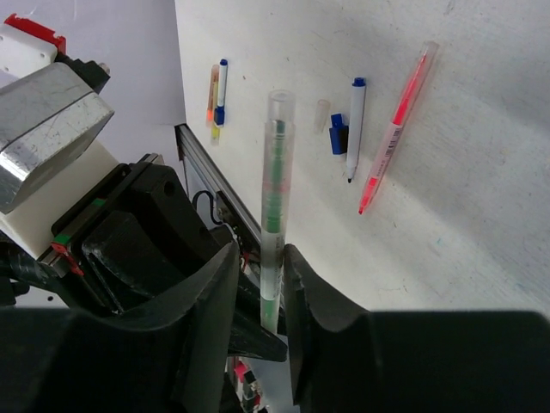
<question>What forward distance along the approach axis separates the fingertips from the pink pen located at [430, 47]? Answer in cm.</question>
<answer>11.9 centimeters along the approach axis.</answer>
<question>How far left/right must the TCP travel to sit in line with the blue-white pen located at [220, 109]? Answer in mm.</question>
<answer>It's 78 millimeters left.</answer>
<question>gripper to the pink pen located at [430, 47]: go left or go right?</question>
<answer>Right, judging by the image.</answer>
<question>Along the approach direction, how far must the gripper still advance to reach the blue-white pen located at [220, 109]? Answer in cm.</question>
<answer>35.4 centimeters ahead.</answer>
